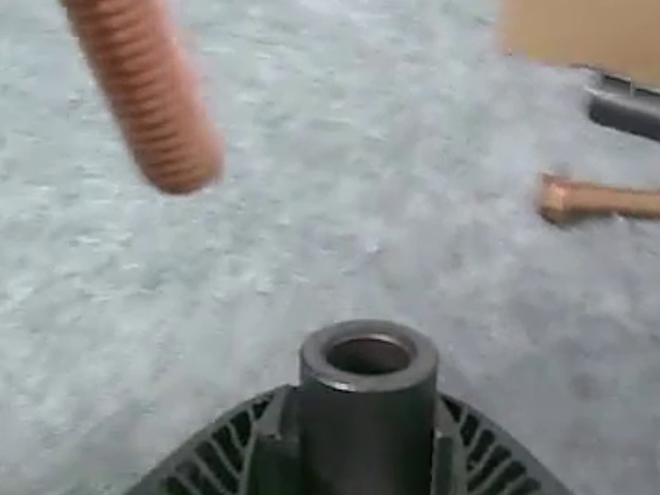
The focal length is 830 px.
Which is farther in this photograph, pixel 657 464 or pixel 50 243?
pixel 50 243

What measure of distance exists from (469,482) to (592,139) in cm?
24.4

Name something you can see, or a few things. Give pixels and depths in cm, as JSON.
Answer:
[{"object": "black sleeve", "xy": [366, 468], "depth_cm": 10.9}]

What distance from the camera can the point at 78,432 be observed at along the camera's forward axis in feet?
0.952

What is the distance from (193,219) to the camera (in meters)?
0.329

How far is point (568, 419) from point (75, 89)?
9.74 inches

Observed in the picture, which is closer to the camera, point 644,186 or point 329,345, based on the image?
point 329,345

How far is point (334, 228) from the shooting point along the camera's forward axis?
0.318 m

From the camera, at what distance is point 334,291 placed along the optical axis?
0.997 feet

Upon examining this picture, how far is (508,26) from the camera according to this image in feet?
1.108

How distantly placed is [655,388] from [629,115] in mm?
107

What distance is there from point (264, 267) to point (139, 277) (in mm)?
46

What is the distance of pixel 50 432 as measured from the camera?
29.2 centimetres

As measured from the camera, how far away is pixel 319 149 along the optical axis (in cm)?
33.8

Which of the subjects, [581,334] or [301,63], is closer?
[581,334]

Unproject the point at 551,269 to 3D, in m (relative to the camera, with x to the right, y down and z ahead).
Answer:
(0.080, 0.008, 0.295)

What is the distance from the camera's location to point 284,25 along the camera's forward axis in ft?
1.232

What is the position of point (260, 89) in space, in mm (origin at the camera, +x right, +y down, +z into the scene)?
(-29, -66, 358)
